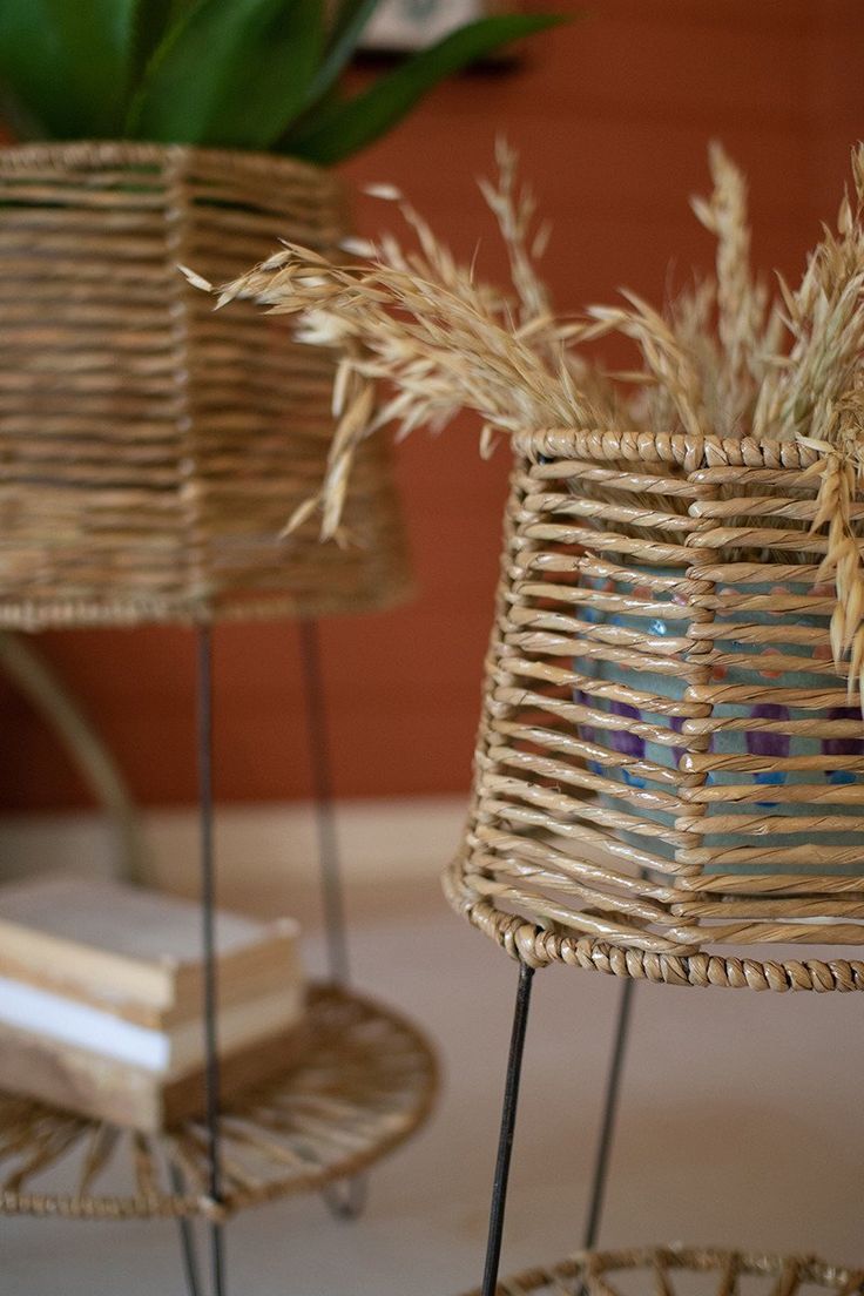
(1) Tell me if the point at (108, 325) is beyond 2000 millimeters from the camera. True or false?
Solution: False.
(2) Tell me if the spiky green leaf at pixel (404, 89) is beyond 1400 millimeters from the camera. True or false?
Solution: False.
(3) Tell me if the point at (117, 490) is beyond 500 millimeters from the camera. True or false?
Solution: True.
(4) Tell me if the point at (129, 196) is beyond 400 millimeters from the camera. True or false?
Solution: True.
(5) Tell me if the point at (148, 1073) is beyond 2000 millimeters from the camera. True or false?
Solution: False.
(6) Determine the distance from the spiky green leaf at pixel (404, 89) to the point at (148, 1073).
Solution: 0.550 meters.
